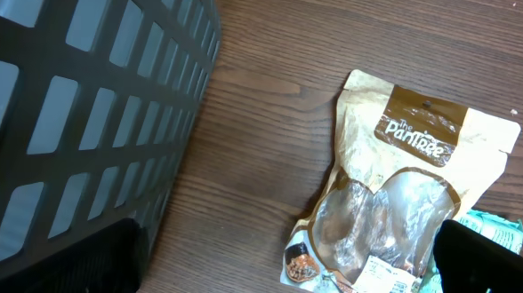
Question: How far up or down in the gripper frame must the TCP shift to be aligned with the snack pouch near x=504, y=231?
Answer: The gripper's vertical error to the snack pouch near x=504, y=231, expressed in its own frame, is 12.4 cm down.

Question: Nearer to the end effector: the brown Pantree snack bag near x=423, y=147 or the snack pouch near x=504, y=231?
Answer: Looks like the brown Pantree snack bag.

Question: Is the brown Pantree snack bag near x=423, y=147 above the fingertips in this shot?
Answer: Yes.

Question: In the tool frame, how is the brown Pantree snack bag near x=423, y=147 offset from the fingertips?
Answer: Go 13.0 cm right, 5.4 cm down and 15.9 cm forward.

